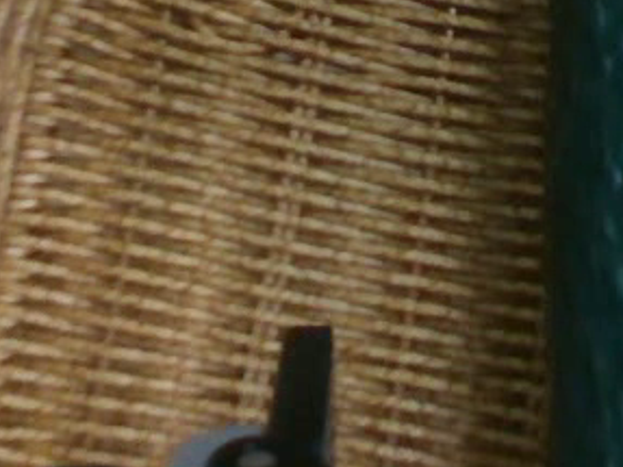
[request] Tell me if the spot at pixel <500, 177> is beyond 0.2 m from the camera.
[reply] yes
[request] Is the camera closer to the spot at pixel <35, 20> than to the spot at pixel <556, 437>?
[reply] no
[request] At what distance from the camera does the spot at pixel <420, 424> appear? Give it in meters. Leave out the unit.
[reply] 0.267
[request] Distance of the spot at pixel <493, 31> from the lens? Give it in meters. Leave out the unit.
[reply] 0.270
